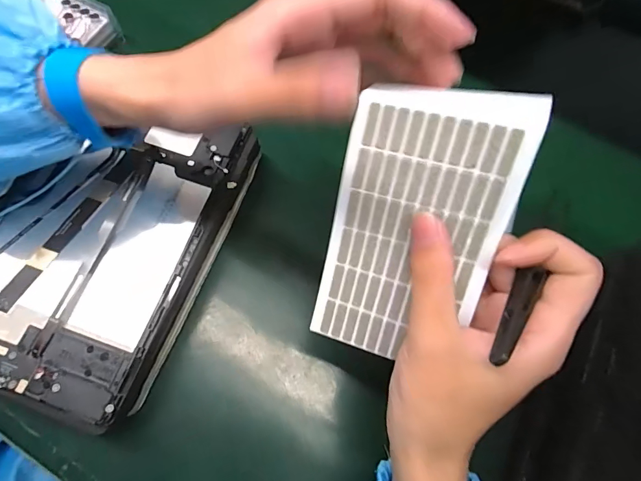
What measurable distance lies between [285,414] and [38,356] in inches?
6.90

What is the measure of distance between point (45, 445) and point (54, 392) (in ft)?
0.23

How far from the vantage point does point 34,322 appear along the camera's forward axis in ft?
0.81

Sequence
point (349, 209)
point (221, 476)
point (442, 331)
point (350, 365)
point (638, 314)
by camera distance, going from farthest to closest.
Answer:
point (350, 365) > point (221, 476) > point (638, 314) > point (349, 209) > point (442, 331)

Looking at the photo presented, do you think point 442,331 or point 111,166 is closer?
point 442,331

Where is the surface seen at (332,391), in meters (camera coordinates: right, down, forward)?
(0.009, 0.118, 0.311)

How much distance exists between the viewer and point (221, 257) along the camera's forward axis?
0.34 m

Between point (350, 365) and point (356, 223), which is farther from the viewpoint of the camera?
point (350, 365)

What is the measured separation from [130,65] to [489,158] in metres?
0.18

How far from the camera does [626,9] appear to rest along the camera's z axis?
50.4 centimetres

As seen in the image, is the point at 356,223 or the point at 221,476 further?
the point at 221,476

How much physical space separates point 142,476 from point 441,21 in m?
0.33

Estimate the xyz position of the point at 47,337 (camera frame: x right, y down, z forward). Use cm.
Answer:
(-17.7, 6.3, 24.6)

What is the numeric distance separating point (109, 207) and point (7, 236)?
7.1cm

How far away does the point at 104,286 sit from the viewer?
31.9cm

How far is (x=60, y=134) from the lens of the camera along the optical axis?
222mm

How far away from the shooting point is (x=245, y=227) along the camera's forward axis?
345 mm

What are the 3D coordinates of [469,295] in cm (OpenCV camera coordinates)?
(7.5, 2.8, 20.6)

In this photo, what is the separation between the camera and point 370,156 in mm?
201

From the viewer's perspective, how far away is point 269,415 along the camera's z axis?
30.3 cm

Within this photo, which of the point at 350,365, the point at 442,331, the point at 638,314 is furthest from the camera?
the point at 350,365

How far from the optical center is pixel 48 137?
0.718ft

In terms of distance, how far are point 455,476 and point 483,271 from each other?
9.9 cm
